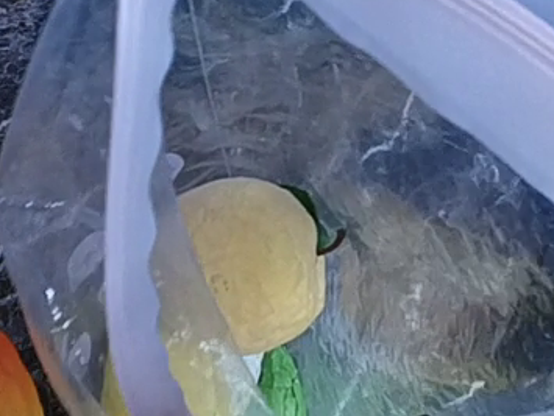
The spot at pixel (312, 259) and the spot at pixel (41, 373): which one is nearer to the camera?
spot at pixel (312, 259)
If I'm looking through this camera, how far away is the spot at pixel (267, 262)? Use centimetres.
22.0
The spot at pixel (291, 262) — depth? Use centimetres.
22.3
From where this photo was taken, how far away is the spot at pixel (252, 321)? Use centimetres.
21.4
Give me the direct distance from the spot at pixel (291, 262) to the spot at pixel (252, 321). Use centimetres.
3.0
